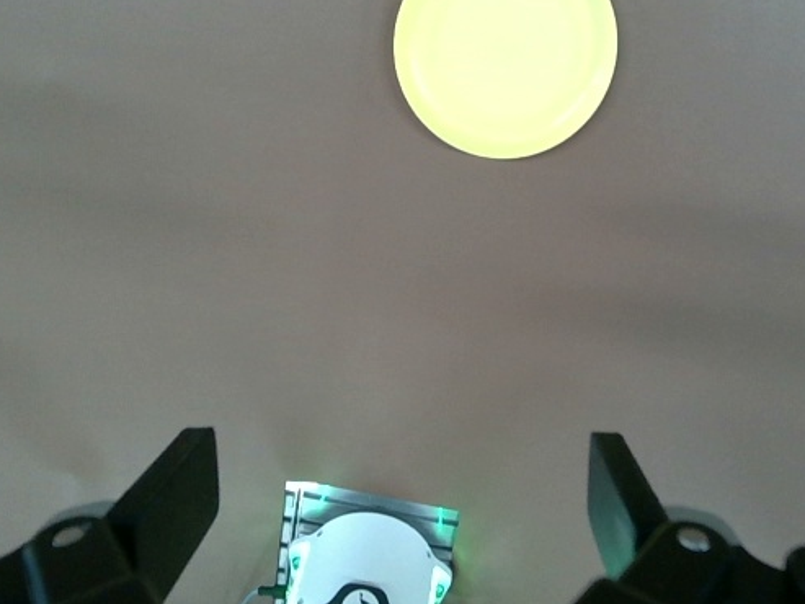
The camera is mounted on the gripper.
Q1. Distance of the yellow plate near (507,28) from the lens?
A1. It's roughly 53.1 cm from the lens.

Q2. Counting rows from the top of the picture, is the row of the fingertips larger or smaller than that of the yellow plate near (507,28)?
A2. The row number is larger for the fingertips.

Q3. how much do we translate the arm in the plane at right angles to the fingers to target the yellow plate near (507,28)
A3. The offset is 6.1 cm right and 17.5 cm up.

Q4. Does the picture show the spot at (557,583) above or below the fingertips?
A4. The spot at (557,583) appears below the fingertips in the picture.

